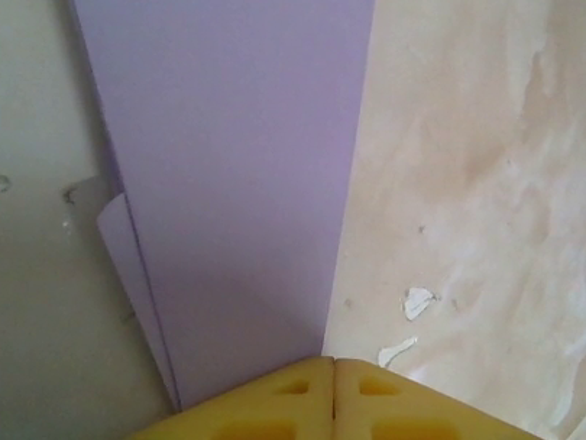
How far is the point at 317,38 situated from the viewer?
76mm

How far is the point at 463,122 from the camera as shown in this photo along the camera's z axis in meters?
0.109

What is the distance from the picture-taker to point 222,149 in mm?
71

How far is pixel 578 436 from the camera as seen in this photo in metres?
0.173

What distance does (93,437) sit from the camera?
75 mm

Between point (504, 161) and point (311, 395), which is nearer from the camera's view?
point (311, 395)

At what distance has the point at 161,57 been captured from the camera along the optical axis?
0.064 meters

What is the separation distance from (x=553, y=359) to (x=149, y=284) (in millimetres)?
124

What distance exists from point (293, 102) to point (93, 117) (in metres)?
0.025

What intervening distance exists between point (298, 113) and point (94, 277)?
0.033 m

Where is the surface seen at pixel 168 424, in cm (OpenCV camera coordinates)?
(-1.5, 2.5, 7.2)

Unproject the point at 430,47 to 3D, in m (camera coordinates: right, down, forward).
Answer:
(0.025, -0.031, 0.099)

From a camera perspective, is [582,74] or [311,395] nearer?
[311,395]

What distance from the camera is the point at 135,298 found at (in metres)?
0.072

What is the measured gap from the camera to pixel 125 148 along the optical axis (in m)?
0.065

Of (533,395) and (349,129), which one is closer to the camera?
(349,129)

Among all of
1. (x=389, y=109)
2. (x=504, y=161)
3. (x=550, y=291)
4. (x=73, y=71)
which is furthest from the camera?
(x=550, y=291)

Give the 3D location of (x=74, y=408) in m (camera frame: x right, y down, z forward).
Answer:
(-0.026, 0.023, 0.072)

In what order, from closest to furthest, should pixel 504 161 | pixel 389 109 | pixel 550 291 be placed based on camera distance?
1. pixel 389 109
2. pixel 504 161
3. pixel 550 291

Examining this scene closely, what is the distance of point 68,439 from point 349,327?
1.84 inches

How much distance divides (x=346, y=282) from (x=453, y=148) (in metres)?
0.035

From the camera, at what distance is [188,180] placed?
70mm

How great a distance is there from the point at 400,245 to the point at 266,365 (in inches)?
1.35
